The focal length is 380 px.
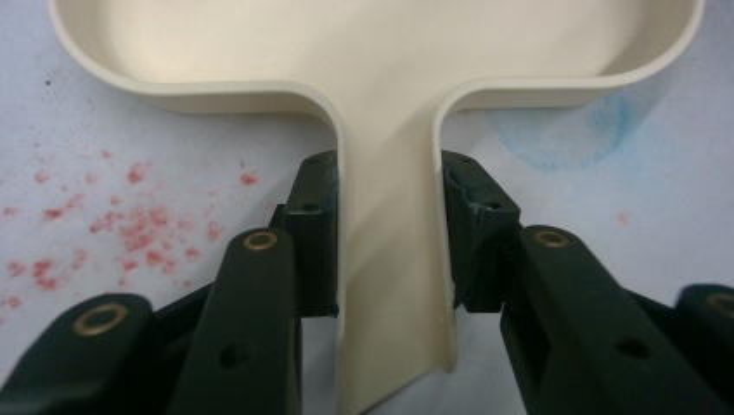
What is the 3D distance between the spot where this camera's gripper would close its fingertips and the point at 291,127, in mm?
33

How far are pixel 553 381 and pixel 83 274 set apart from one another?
118mm

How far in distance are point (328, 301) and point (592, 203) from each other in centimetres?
8.7

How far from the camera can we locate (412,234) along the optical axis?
4.03 inches

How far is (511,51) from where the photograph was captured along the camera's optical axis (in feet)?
0.348

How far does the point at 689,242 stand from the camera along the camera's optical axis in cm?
11.3

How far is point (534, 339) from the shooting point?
64 millimetres

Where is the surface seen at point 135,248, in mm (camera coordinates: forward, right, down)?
(106, -66, 11)

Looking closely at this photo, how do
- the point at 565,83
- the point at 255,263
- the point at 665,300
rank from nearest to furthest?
the point at 255,263 → the point at 565,83 → the point at 665,300

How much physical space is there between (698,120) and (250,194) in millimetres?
142

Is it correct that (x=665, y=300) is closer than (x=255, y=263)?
No

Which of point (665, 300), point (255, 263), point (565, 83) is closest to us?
point (255, 263)

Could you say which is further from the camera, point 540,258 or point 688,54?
point 688,54

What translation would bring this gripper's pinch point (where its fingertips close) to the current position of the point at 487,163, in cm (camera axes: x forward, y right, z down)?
(0.6, 3.2, -0.9)

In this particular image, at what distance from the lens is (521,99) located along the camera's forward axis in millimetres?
98

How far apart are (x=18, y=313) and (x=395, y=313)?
0.103 metres

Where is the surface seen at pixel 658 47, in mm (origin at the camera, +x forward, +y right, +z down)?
(97, 76, -42)

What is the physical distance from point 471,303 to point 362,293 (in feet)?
0.100

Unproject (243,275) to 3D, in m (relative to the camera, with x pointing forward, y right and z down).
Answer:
(0.061, -0.020, 0.011)

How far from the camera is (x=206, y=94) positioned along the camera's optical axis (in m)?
0.088

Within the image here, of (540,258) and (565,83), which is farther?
(565,83)

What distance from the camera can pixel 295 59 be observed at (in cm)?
10.7

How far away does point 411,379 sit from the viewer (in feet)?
0.315

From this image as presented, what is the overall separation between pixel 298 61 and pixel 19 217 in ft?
0.299

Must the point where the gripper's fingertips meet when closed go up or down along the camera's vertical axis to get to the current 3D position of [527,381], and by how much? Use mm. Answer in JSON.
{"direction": "down", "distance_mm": 35}

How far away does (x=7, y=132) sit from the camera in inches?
4.33

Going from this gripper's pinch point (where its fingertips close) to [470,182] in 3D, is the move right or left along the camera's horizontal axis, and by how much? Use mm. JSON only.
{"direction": "right", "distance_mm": 18}
